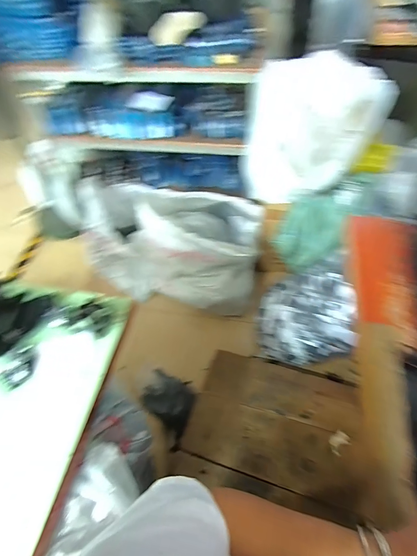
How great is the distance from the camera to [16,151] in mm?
2237

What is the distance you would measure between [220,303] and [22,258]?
1.403m

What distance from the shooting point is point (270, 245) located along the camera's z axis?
1643 millimetres

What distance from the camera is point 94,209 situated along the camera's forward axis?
1.556 m

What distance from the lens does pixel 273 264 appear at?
168.3cm

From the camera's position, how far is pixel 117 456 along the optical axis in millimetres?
714

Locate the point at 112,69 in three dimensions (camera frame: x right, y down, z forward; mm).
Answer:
(-386, -833, 1346)

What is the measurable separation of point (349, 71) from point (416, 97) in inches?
16.37

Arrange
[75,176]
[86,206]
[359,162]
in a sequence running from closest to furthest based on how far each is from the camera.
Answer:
1. [359,162]
2. [86,206]
3. [75,176]

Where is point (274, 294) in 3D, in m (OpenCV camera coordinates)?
(0.334, 0.096, 1.455)

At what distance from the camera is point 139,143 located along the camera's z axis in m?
1.560

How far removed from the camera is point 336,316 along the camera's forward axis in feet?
3.929

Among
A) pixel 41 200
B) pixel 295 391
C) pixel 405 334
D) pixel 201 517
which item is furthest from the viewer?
pixel 41 200

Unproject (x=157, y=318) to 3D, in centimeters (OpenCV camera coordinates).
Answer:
(-27.5, 23.8, 159.1)

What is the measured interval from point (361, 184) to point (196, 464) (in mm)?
1394

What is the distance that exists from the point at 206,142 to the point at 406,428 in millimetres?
1474

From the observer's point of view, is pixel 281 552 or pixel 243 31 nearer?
pixel 281 552

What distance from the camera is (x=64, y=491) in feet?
2.094

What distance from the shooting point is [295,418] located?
124.5 centimetres

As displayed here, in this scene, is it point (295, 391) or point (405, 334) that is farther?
point (295, 391)

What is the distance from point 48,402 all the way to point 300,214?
126.4 centimetres

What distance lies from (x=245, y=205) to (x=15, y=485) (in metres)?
1.522

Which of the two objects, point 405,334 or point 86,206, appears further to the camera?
point 86,206
